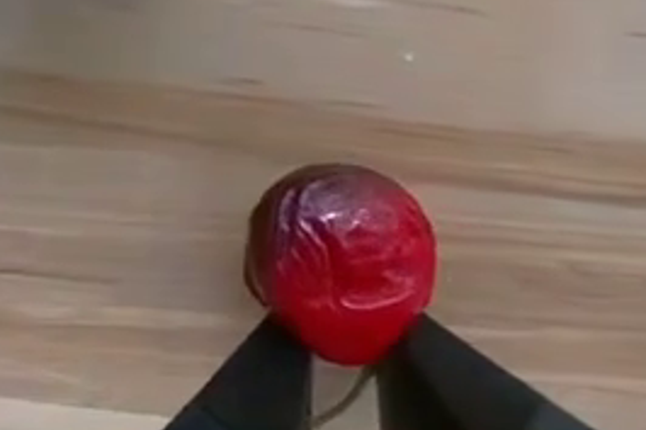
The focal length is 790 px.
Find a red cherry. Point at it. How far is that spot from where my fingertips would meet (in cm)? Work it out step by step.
Where the fingertips would meet: pixel (354, 335), depth ~ 10.9 cm
Red cherry: pixel (341, 246), depth ~ 9.3 cm
Forward = object depth - fingertip depth = 9.3 - 10.9 = -1.6 cm
Right of the fingertips ~ -0.3 cm
Down from the fingertips ~ -1.3 cm
Straight-line distance = sqrt(forward**2 + right**2 + down**2) = sqrt((-1.6)**2 + (-0.3)**2 + (-1.3)**2) = 2.1 cm
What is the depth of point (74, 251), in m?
0.110
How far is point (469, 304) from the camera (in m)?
0.110
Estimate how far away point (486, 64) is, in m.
0.095
